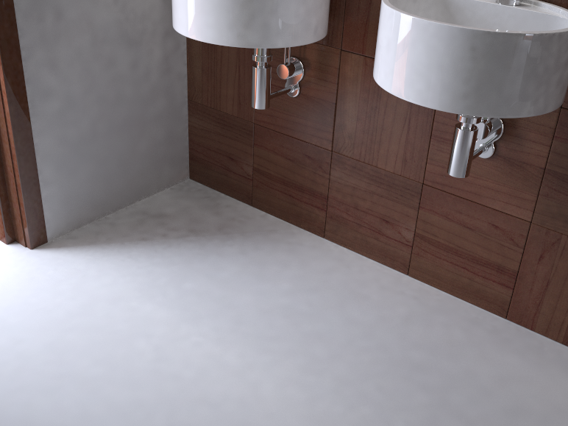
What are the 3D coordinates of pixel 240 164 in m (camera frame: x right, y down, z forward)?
(-0.15, -0.17, 2.28)

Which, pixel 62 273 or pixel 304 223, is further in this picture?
pixel 304 223

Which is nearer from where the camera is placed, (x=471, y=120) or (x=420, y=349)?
(x=471, y=120)

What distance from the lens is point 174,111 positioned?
2.30 meters

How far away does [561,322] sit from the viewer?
67.9 inches

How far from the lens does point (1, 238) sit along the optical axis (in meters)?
2.05

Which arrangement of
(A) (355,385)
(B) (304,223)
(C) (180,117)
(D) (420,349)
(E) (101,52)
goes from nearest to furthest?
(A) (355,385) < (D) (420,349) < (E) (101,52) < (B) (304,223) < (C) (180,117)

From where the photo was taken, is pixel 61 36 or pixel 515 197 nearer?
pixel 515 197

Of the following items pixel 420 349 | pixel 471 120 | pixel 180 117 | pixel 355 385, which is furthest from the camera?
pixel 180 117

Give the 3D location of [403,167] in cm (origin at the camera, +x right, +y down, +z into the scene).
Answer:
(34, -13, 186)

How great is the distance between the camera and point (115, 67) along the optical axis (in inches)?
80.0

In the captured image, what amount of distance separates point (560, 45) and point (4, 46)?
4.48 ft

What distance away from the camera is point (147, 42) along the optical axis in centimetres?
210

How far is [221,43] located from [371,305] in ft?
2.74

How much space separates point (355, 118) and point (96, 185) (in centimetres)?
87

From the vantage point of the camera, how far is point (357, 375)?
162 cm

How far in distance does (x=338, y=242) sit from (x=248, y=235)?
0.98 feet

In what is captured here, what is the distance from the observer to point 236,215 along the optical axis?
7.43ft

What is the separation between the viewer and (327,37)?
1.86 meters

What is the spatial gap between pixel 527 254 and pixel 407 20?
788 millimetres

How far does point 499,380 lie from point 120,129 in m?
1.37

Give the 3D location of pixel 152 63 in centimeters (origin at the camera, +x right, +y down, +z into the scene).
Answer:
(-43, -49, 214)

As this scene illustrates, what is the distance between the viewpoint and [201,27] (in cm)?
158
